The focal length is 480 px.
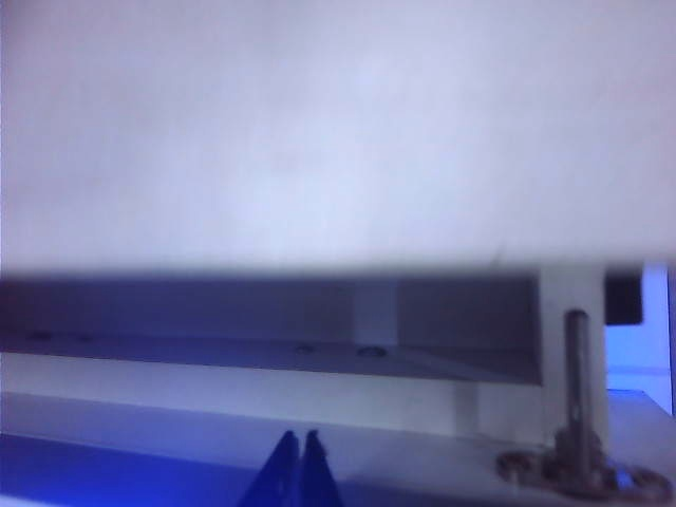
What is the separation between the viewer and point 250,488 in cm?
8.0

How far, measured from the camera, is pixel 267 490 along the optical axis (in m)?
0.080

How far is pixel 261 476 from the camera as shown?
8.2 cm
